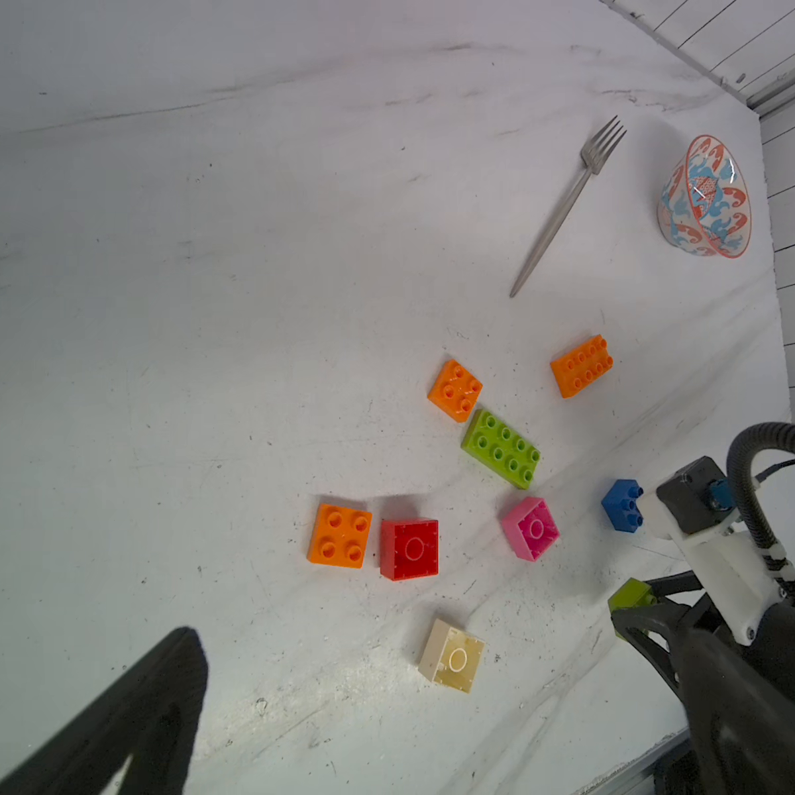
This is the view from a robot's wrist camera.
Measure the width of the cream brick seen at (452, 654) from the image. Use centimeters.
3.8 cm
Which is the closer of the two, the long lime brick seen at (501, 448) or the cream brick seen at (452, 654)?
the cream brick
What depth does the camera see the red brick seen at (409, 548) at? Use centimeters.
28.2 cm
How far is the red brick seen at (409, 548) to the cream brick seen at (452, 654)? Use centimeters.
7.0 cm
